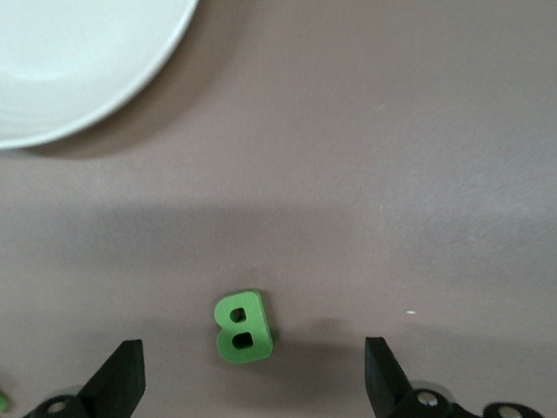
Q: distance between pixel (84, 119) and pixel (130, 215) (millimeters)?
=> ~51 millimeters
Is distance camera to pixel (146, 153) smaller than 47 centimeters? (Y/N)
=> Y
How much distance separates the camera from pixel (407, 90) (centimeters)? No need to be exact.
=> ~18 centimeters
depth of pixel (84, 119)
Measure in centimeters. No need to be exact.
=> ~16 centimeters
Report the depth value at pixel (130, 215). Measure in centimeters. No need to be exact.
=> ~19 centimeters
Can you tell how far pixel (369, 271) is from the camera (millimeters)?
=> ~176 millimeters
